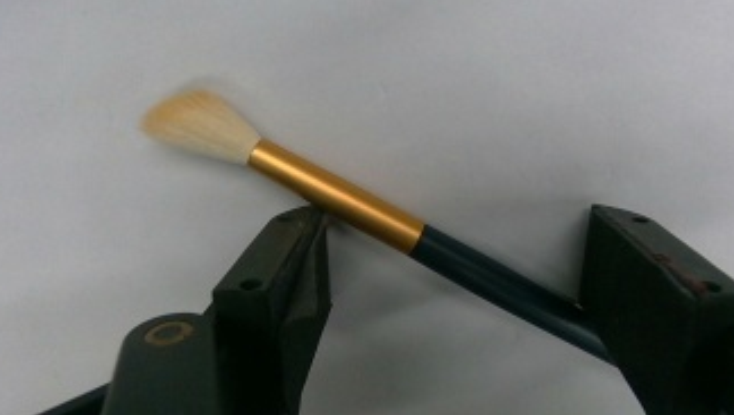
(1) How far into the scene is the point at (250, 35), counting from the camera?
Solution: 9.8 centimetres
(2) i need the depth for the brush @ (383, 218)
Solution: 9.9 centimetres
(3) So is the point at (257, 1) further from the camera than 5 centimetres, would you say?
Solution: Yes
